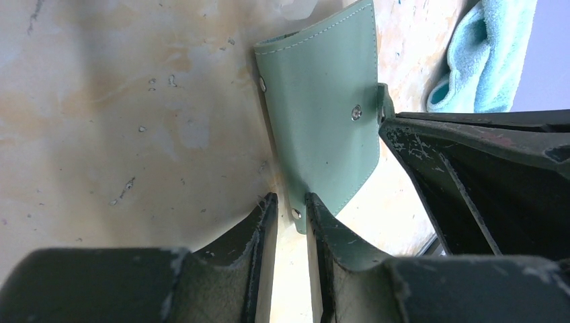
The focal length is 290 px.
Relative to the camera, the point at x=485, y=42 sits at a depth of 29.8 cm.
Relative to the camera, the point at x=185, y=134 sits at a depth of 10.8 cm.
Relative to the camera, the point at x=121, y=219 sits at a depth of 9.9 cm.
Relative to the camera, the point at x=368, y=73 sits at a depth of 15.7 cm.
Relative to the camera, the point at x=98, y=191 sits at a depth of 9.2 cm.
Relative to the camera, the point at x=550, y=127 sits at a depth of 9.2 cm.
